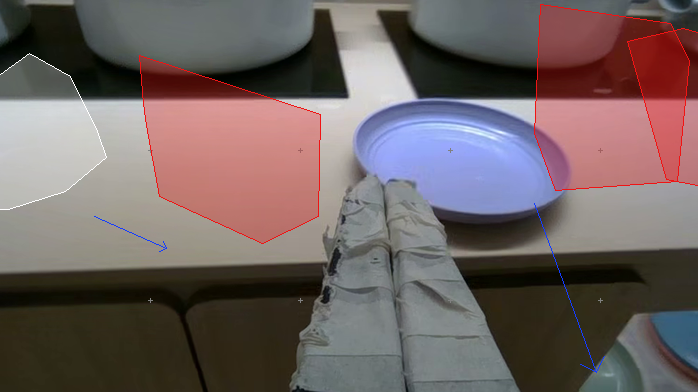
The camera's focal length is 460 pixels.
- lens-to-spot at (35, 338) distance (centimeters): 36.1
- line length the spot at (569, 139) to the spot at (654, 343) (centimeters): 50.1
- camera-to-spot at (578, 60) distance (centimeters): 64.1
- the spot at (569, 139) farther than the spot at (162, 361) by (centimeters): 11.8
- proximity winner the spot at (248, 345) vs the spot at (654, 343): spot at (248, 345)
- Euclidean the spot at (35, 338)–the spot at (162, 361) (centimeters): 10.1
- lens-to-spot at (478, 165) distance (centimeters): 44.2
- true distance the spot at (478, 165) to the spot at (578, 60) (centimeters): 31.8
